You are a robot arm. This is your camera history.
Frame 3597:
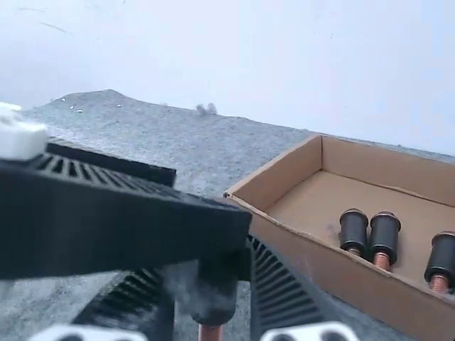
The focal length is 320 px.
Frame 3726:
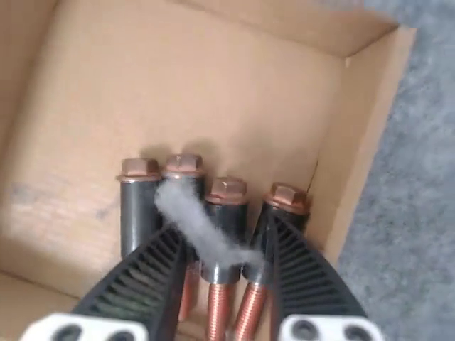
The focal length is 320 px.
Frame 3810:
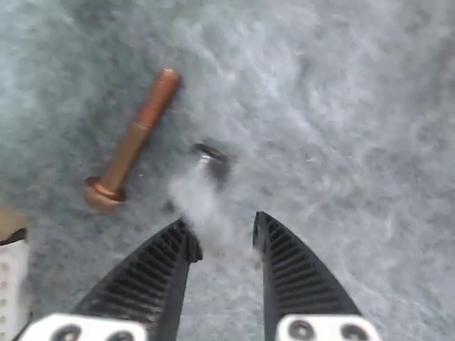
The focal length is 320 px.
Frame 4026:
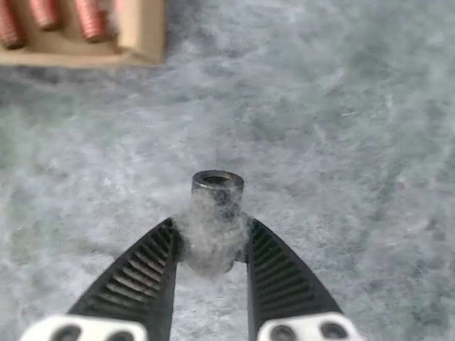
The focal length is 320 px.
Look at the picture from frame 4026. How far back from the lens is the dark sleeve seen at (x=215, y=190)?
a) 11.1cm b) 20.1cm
a
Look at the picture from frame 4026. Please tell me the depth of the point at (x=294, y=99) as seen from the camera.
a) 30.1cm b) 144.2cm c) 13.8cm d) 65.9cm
c
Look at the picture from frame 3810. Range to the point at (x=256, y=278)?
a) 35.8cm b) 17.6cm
b
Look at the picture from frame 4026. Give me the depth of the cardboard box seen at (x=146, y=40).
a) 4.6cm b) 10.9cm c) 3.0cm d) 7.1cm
b
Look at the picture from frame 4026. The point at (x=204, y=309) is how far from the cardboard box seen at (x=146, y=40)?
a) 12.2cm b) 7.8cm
a
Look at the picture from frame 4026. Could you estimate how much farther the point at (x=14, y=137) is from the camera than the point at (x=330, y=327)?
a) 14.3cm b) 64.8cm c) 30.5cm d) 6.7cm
d
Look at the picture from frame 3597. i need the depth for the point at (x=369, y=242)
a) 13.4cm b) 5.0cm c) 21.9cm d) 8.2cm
c
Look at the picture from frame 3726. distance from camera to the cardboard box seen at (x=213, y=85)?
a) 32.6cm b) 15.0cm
b
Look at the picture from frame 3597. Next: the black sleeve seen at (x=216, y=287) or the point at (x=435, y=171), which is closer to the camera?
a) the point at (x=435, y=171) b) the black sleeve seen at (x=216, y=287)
b
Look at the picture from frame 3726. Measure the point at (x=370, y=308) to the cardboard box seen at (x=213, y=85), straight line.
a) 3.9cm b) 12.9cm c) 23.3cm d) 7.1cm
b
